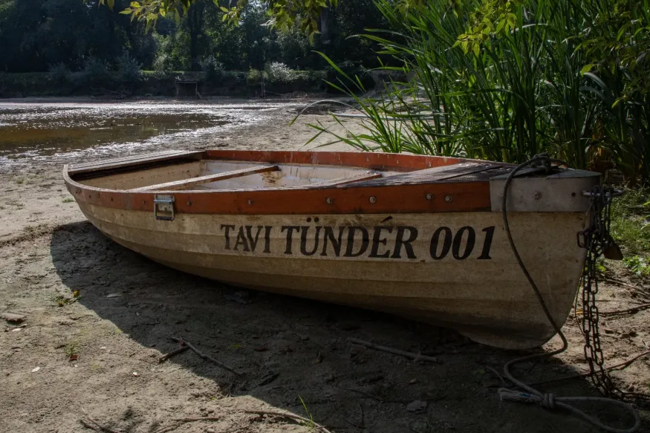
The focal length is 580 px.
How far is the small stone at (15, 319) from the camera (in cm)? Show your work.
Edges: (2, 316), (26, 319)
Physical span ≈ 13.8 cm
Span in pixels = sqrt((26 - 2)^2 + (319 - 316)^2) = 24 px
Distance from the camera = focal length * physical span / span in pixels = 580 * 13.8 / 24 = 333.5 cm
